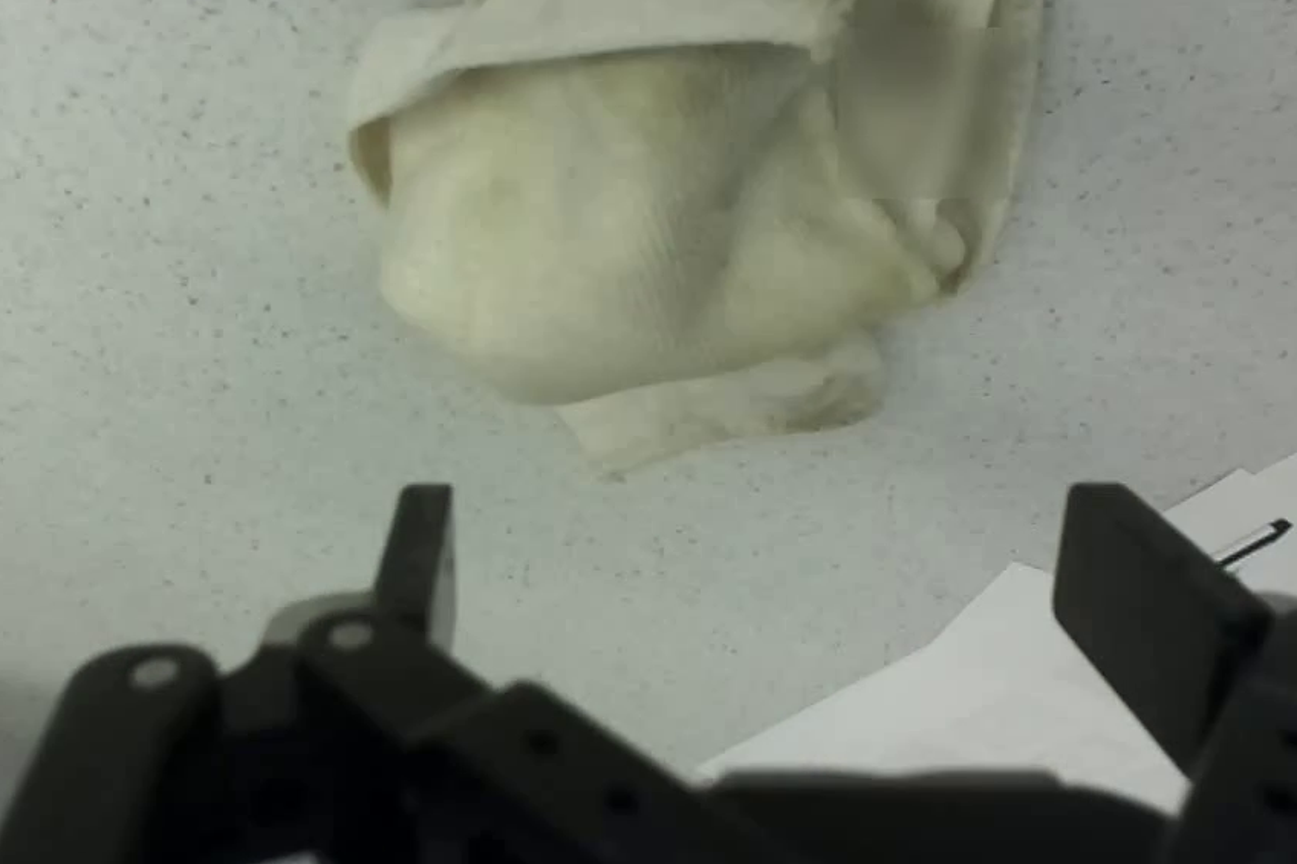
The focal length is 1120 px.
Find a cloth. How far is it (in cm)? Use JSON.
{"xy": [620, 222], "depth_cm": 22.0}
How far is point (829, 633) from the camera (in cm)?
42.2
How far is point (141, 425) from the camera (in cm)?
35.2
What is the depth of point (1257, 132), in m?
0.271
